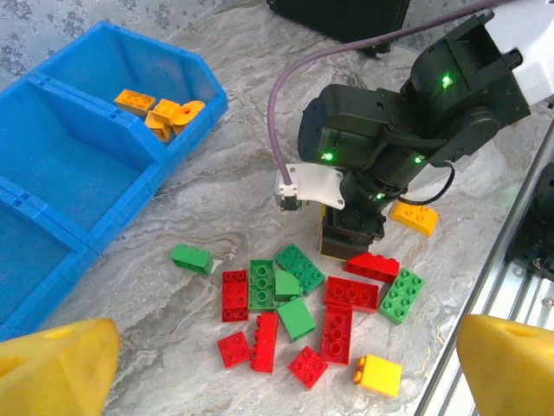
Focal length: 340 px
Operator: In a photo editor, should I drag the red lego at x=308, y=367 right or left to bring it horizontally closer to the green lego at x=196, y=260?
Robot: left
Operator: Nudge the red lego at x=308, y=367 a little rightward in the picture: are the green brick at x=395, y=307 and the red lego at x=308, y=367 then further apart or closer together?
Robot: closer together
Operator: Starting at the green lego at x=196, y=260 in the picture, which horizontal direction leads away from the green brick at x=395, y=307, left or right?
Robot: left
